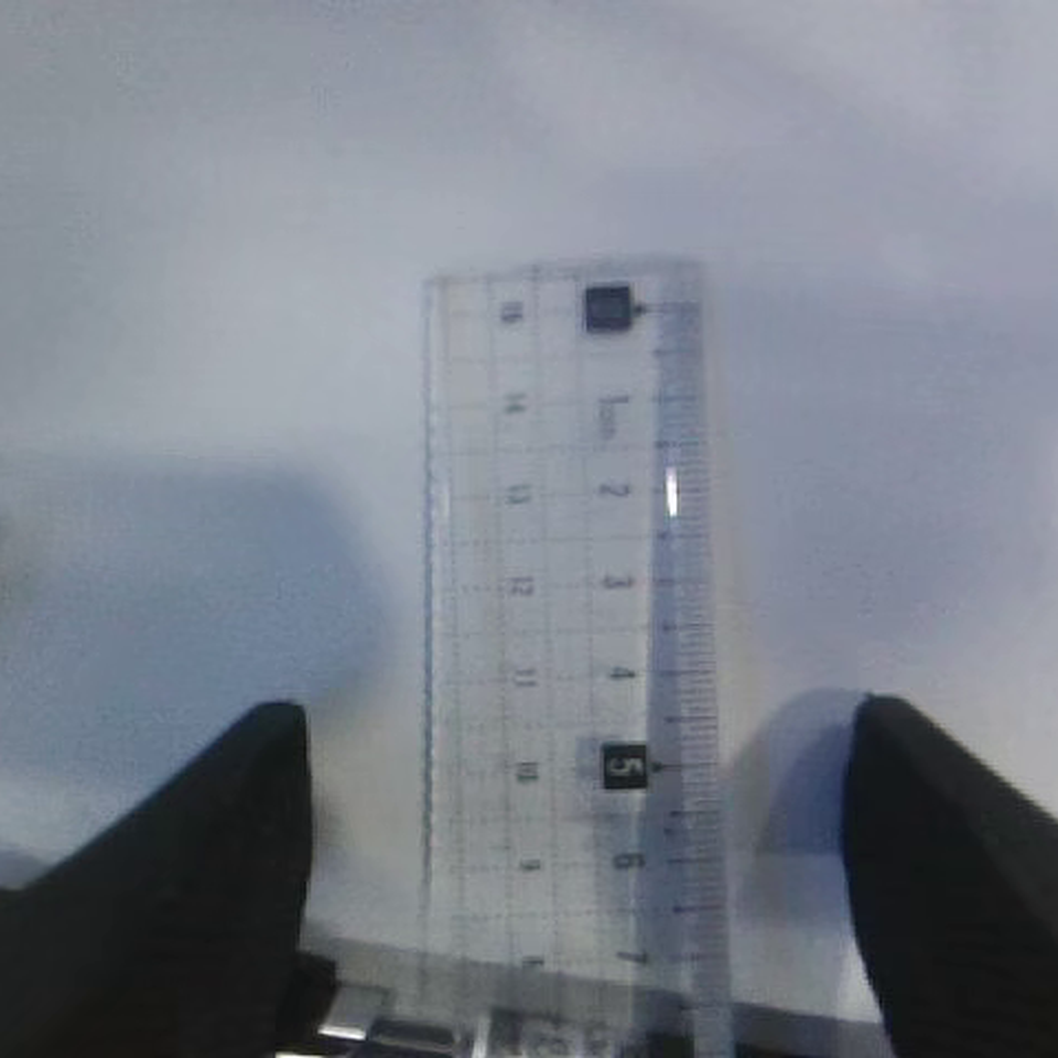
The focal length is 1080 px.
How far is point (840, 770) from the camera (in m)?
0.12
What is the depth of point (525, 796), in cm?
12.2
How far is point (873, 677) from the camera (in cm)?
12.0
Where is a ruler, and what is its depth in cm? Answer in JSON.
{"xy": [574, 836], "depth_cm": 12.2}
